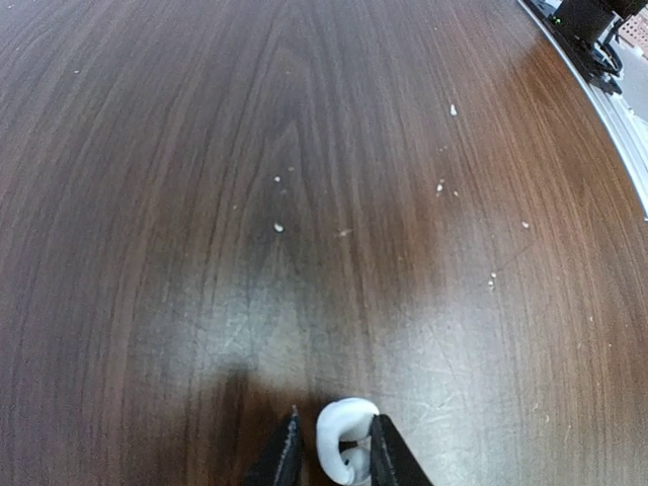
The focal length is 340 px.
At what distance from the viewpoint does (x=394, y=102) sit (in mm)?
168

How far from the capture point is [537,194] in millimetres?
164

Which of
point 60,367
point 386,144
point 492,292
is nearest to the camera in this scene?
point 60,367

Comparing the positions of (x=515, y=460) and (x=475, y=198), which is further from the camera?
(x=475, y=198)

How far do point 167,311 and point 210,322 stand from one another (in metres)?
0.016

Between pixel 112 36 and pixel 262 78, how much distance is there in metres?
0.116

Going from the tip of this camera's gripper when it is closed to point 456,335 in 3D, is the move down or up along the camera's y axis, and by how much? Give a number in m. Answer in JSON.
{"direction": "up", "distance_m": 0.021}

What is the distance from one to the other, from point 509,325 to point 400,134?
103 mm

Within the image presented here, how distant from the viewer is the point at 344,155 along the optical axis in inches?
5.75

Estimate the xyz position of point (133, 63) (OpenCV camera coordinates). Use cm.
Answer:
(-11.2, -10.7, 14.9)

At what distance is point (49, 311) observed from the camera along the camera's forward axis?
0.095 meters

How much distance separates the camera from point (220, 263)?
4.59 inches

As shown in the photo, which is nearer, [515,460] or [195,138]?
[515,460]

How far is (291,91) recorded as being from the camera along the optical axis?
0.515 feet

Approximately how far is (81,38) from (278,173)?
0.183m

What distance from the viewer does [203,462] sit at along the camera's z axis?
0.089 meters

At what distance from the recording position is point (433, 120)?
16.8 cm

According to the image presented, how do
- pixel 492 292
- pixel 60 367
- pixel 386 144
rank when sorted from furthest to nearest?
pixel 386 144 > pixel 492 292 > pixel 60 367

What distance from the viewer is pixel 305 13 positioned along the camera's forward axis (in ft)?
0.633

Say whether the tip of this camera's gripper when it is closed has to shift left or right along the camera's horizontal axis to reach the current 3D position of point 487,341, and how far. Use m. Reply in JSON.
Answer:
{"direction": "right", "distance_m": 0.061}

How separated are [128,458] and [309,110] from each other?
0.162m

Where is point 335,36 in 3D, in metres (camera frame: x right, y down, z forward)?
(0.002, -0.136, 0.185)

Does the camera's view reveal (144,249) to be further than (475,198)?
No

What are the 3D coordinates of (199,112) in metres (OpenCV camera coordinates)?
(-0.062, -0.066, 0.142)

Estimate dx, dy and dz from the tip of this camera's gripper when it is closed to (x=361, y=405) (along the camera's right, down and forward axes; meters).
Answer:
(0.008, -0.005, 0.008)

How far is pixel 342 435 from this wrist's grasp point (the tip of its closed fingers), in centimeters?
0.7

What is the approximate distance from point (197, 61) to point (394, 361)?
0.581 ft
